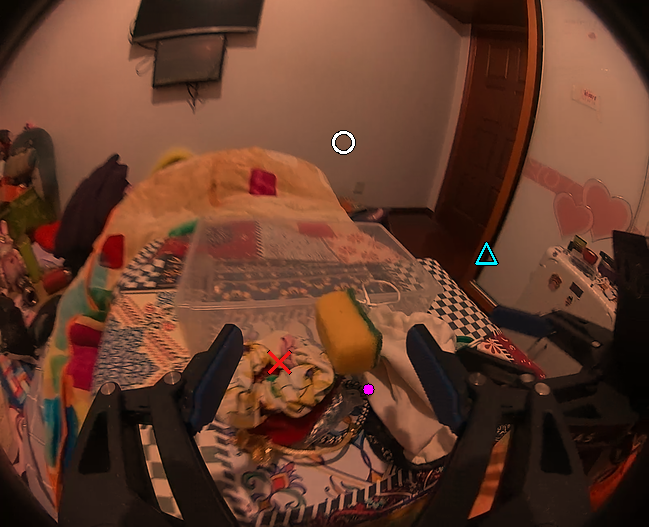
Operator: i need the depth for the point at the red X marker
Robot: About 168 mm
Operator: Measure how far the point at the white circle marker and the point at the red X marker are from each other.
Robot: About 1680 mm
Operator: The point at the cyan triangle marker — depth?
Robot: About 1155 mm
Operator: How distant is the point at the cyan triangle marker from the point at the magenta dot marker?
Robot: About 1298 mm
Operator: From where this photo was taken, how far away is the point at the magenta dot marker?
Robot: About 177 mm
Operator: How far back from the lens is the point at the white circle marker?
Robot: About 1578 mm
